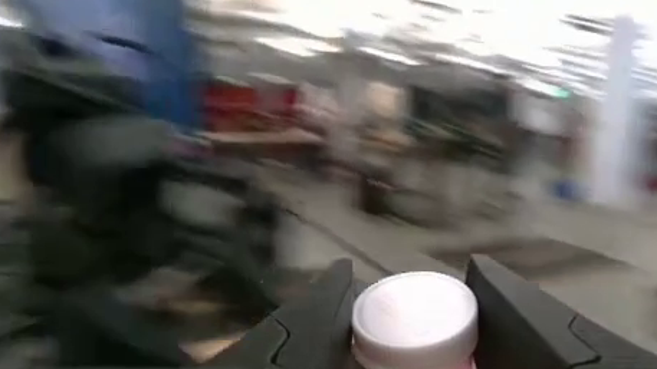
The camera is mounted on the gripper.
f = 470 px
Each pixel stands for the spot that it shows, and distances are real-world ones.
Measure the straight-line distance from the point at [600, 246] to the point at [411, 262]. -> My estimate is 167 centimetres.
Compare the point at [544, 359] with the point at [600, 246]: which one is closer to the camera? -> I'd say the point at [544, 359].
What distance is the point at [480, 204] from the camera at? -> Somewhere near 460 centimetres.
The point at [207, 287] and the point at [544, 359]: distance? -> ~22 centimetres
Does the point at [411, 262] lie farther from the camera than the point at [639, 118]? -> No.
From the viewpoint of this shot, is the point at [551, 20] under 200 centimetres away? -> No.
